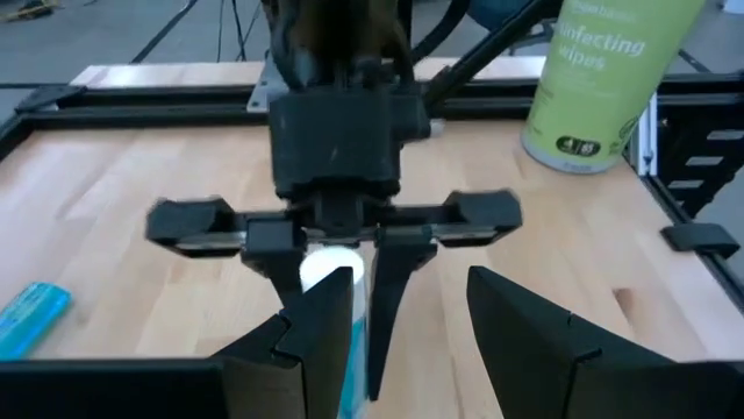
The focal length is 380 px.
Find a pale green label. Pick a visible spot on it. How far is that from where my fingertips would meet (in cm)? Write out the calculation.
Where the fingertips would meet: at (410, 279), depth ≈ 11.0 cm
Pale green label: at (619, 36), depth ≈ 31.2 cm
Forward = object depth − fingertip depth = 31.2 − 11.0 = 20.2 cm
Right of the fingertips ≈ 19.4 cm
Down from the fingertips ≈ -16.7 cm
Total distance = √(forward² + right² + down²) = √(20.2² + 19.4² + (-16.7)²) = 32.6 cm
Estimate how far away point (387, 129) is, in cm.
14.0
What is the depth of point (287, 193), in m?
0.154
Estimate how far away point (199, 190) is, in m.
0.405
